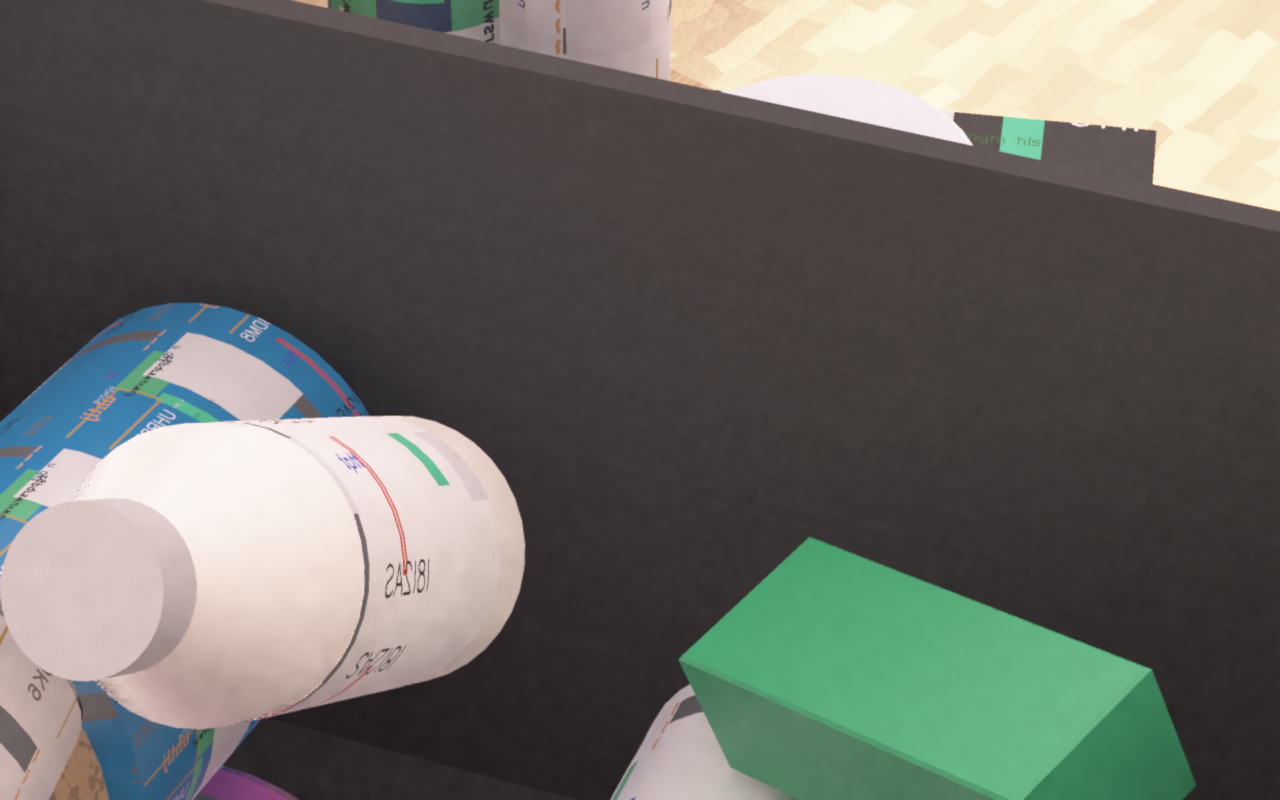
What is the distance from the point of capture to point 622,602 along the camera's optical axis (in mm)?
840

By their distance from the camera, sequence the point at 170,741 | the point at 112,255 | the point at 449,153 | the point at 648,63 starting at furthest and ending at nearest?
the point at 648,63 → the point at 112,255 → the point at 449,153 → the point at 170,741

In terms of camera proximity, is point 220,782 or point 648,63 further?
point 648,63

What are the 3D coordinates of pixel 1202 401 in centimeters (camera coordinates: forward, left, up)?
(74.4, -11.4, 0.0)

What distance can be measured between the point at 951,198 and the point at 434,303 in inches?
5.03

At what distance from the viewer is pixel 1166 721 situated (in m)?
0.671

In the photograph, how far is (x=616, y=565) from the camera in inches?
32.78

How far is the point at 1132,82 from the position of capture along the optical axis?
2.131 m

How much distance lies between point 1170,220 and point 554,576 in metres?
0.191

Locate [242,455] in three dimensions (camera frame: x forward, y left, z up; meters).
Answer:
(0.641, 0.070, -0.010)

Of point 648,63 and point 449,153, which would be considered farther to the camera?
point 648,63

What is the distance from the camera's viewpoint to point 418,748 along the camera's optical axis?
89.8 cm

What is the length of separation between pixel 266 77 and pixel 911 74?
54.66 inches

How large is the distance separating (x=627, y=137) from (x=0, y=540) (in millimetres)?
152

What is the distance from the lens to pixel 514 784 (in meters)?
0.894

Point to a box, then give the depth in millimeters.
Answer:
(922, 695), 681 millimeters

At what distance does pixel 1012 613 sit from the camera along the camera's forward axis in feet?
2.624

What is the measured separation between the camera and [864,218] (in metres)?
0.743
